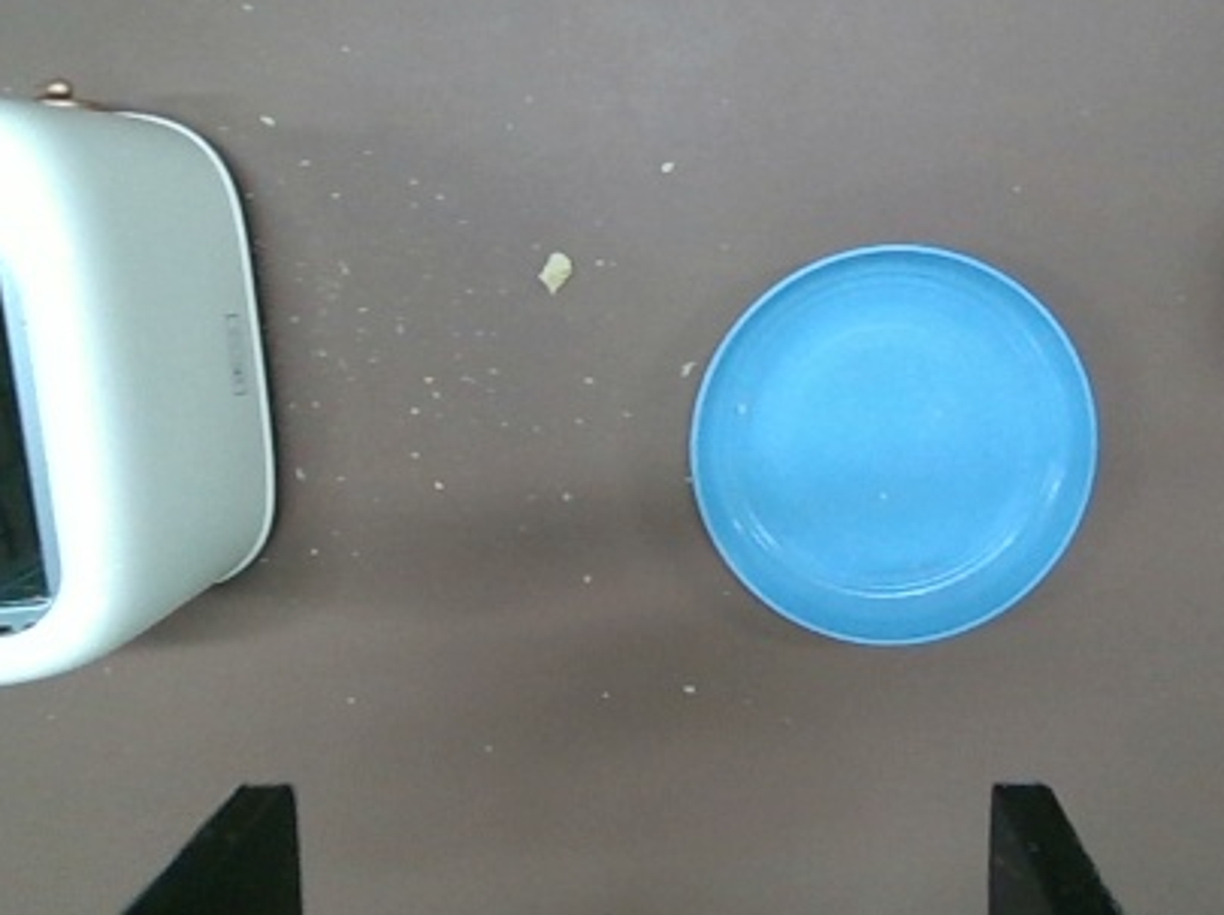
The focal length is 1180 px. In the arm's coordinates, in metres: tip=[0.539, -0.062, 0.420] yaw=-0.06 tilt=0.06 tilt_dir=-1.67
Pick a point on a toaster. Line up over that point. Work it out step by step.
Toaster: pixel (10, 400)
Going straight down, the gripper lands at: (705, 364)
Error right in the picture ≈ -0.268 m
Error up in the picture ≈ 0.010 m, after correcting for the viewing angle (in raw pixels, the point is below the landing spot)
Picture right, in the arm's axes = (cos(yaw), sin(yaw)) = (cos(-0.06), sin(-0.06)) = (0.998, -0.060)
Picture up, in the arm's axes = (-sin(yaw), cos(yaw)) = (0.060, 0.998)
Move = error right × picture right + error up × picture up = -0.268 × (0.998, -0.060) + 0.010 × (0.060, 0.998) = (-0.267, 0.026) m
New position = tip + move = (0.539, -0.062) + (-0.267, 0.026) = (0.272, -0.036) m
Length of the move = √((-0.267)² + 0.026²) = 0.268 m
Lined up to begin with (within 0.02 m)? 0.268 ≥ 0.02, so no
